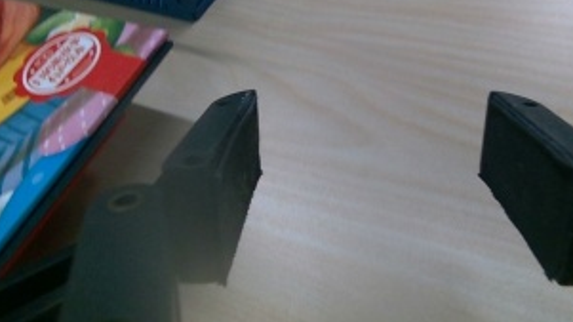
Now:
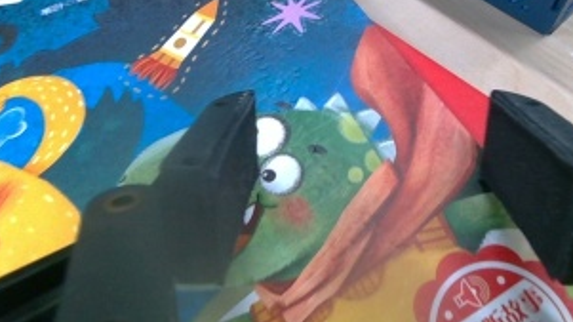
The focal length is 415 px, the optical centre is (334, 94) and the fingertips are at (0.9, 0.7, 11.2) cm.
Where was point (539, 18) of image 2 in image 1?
[180, 11]
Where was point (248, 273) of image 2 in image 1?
out of view
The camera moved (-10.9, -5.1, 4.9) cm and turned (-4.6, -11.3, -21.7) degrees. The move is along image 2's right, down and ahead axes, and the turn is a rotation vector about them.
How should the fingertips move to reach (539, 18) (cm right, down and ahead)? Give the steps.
Match in image 1: (180, 11)
Lens distortion: small
Corrected for the turn = (180, 11) rotated by (4.6, 11.3, 21.7) degrees = (310, -55)
Disparity in x = 310 - 539 = -229 px
Pixels from centre = 310 - 334 = -24 px
Depth = (focal length × move right - pixels from centre × move ahead) / disparity = (415 × (-10.9) - (-24) × 4.9) / (-229) = (-4523.5 - (-117.6)) / (-229) = -4405.9 / (-229) = 19.2 cm
Right of the camera = (x - centre x) × depth / focal length = (539 - 334) × 19.2 / 415 = 9.5 cm
Down from the camera = (y - centre y) × depth / focal length = (18 - 94) × 19.2 / 415 = -3.5 cm
From the fingertips = (right, down, depth) - fingertips = (9.5, -3.5, 19.2) - (0.9, 0.7, 11.2) = (8.6, -4.2, 8.0) cm
If I closed now, would that point be between the fingertips? no
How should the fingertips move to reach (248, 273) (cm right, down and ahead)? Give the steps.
Match in image 1: out of view, so can't triangulate
Estimated depth ≈ 8.3 cm
Right of the camera = (x - centre x) × depth / focal length = (248 - 334) × 8.3 / 415 = -1.7 cm
Down from the camera = (y - centre y) × depth / focal length = (273 - 94) × 8.3 / 415 = 3.6 cm
From the fingertips = (right, down, depth) - fingertips = (-1.7, 3.6, 8.3) - (0.9, 0.7, 11.2) = (-2.6, 2.9, -2.9) cm
If I closed now, would that point be between the fingertips? no
